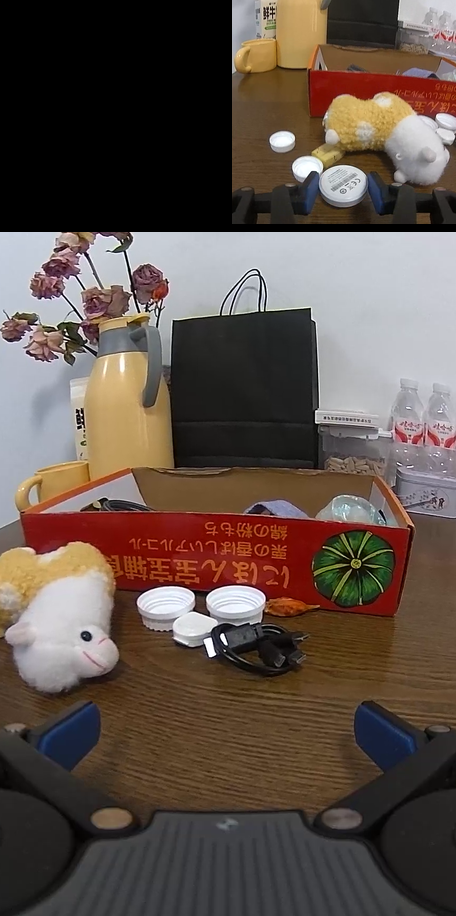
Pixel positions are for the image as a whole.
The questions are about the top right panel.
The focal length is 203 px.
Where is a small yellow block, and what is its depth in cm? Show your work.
Position in the image: (328, 155)
Edge pixels: (320, 146), (336, 162)
Apparent size = sqrt((336 - 320)**2 + (162 - 146)**2) = 23 px
Actual size ~ 2.4 cm
Distance from the camera = focal length * actual size / apparent size = 203 * 2.4 / 23 = 21.2 cm
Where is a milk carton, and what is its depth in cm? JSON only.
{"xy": [267, 13], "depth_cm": 49.1}
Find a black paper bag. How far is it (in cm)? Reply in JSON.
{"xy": [364, 2], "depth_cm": 54.5}
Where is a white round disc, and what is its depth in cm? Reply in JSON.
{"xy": [343, 190], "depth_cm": 14.5}
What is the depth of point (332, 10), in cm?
55.8
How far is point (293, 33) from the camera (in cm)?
45.5
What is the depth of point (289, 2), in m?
0.415
